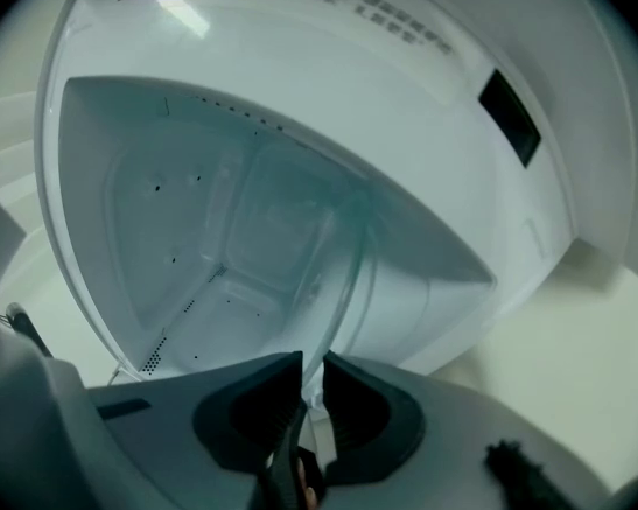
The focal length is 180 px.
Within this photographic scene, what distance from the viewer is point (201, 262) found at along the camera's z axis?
0.278 metres

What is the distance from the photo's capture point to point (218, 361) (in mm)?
223

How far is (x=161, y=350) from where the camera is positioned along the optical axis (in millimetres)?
172

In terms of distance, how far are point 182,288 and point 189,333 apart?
7.3 cm

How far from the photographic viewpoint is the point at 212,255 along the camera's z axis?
1.006ft

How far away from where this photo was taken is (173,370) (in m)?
0.164

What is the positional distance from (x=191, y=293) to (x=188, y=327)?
0.203 feet

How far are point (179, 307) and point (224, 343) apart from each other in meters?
0.096

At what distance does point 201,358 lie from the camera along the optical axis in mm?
208

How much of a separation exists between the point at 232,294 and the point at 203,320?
3.35 inches

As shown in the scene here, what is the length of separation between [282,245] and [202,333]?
0.675ft

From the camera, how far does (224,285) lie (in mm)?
333

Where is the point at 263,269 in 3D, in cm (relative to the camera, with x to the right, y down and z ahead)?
(-11.5, 2.8, 35.2)

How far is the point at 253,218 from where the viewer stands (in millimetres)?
293

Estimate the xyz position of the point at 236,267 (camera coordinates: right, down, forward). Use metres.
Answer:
(-0.177, 0.026, 0.354)

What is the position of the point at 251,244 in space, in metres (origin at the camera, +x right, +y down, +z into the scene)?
(-0.128, -0.021, 0.321)

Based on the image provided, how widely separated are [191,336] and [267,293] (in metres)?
0.180

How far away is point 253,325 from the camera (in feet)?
1.042
